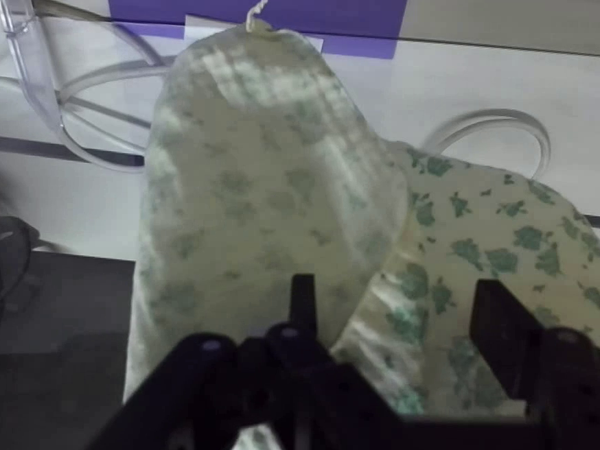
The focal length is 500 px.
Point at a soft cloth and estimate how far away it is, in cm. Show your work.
Pixel: (280, 199)
Endpoints: (143, 205), (593, 234)
Apparent size = sqrt((593 - 143)**2 + (234 - 205)**2) = 451 px
Physical size ~ 18.8 cm
Depth = focal length * physical size / apparent size = 500 * 18.8 / 451 = 20.8 cm
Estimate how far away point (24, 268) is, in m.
0.630
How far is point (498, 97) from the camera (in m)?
0.509
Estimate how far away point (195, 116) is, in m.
0.213
